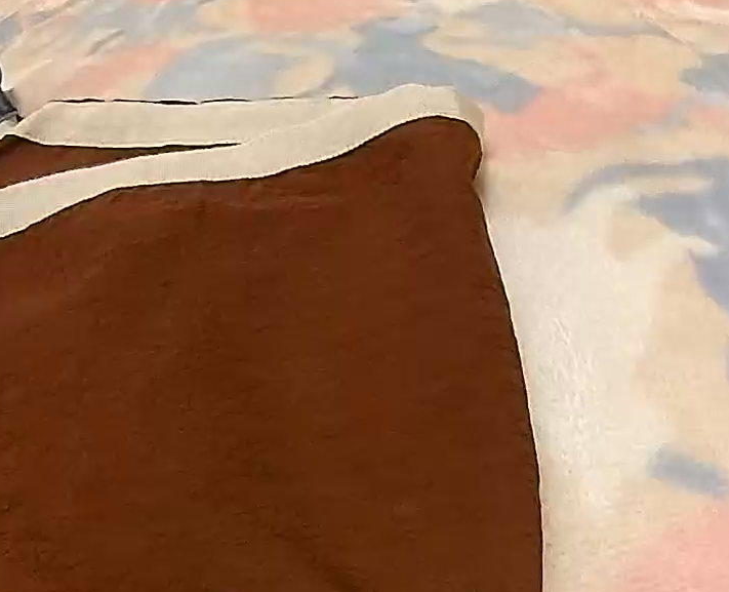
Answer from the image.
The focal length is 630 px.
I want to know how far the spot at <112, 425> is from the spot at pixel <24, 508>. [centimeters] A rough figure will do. About 4 centimetres
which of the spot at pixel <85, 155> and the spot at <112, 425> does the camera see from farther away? The spot at pixel <85, 155>
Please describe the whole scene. A brown fabric item with a cream band along its top edge lies on a cloth patterned in cream, pink and blue-grey. The brown fabric fills much of the left and centre of the view, and the patterned cloth shows above it and to the right. A small part of something dark is just visible at the left edge.
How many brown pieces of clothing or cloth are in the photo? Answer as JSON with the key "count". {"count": 1}
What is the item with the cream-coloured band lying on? It is lying on a cloth with a blotchy pattern in soft colours.
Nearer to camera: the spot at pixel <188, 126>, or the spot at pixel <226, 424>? The spot at pixel <226, 424>
